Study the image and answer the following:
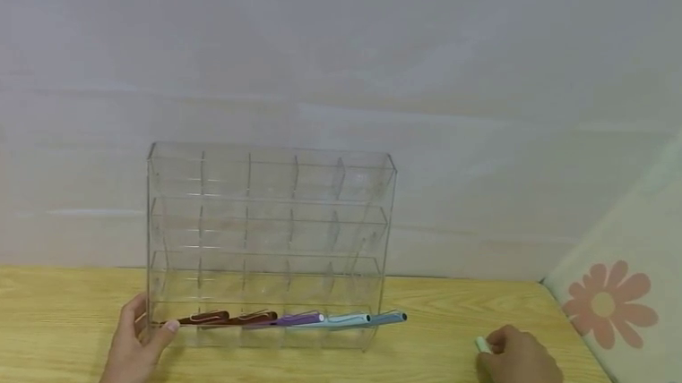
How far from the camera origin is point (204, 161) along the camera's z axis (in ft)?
1.734

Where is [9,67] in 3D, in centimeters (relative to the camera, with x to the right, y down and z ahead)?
(-34.0, -14.6, 41.0)

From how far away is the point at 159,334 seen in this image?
47.6cm

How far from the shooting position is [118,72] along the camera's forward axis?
0.453m

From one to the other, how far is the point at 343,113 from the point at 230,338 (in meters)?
0.365

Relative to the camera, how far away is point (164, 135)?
19.84 inches

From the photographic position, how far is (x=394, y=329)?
0.644 m

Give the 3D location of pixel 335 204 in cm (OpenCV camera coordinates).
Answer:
(-0.8, 2.1, 62.2)

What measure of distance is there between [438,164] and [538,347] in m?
0.291

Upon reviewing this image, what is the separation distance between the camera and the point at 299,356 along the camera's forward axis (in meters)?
0.573

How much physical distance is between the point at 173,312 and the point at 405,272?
0.387 metres

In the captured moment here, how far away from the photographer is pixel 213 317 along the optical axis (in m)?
0.494

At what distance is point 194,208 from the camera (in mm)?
576

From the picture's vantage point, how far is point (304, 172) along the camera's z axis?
0.571 meters

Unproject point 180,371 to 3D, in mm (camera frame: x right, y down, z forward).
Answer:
(-207, 261, 510)

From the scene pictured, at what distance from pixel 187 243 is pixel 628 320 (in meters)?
0.643
